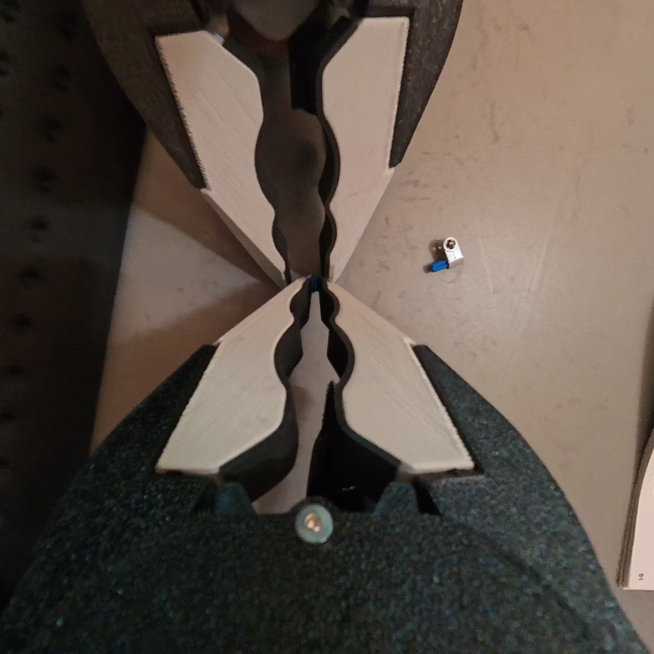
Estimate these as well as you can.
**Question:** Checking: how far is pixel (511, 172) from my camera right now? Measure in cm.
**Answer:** 16.9 cm.

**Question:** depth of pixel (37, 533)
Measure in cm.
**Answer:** 15.4 cm.

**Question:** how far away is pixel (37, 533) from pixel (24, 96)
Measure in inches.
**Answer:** 7.7 in.

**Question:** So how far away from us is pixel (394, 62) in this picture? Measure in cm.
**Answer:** 9.0 cm.

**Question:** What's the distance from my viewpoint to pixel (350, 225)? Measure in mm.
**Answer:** 128 mm.

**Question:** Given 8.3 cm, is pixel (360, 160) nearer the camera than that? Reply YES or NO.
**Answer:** NO.

